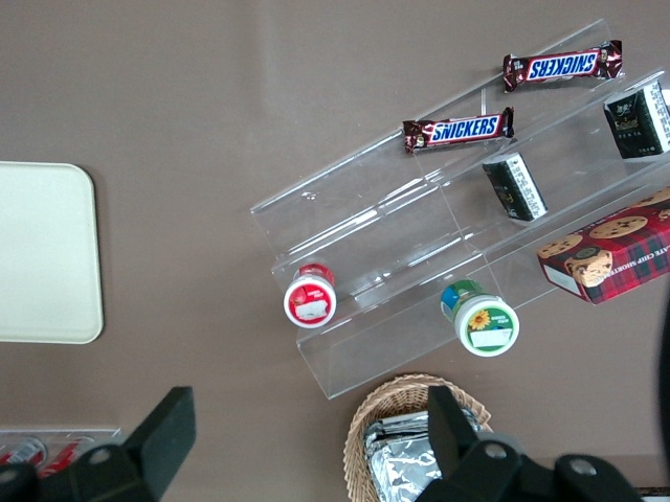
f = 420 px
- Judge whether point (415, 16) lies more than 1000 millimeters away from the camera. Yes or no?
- No.
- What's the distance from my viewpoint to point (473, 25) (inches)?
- 21.3 inches.
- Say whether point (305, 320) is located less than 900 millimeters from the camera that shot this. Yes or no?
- Yes.
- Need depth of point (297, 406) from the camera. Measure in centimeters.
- 62.5 centimeters.
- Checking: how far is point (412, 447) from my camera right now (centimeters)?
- 53.8 centimeters.
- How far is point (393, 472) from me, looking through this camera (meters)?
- 0.533 meters.
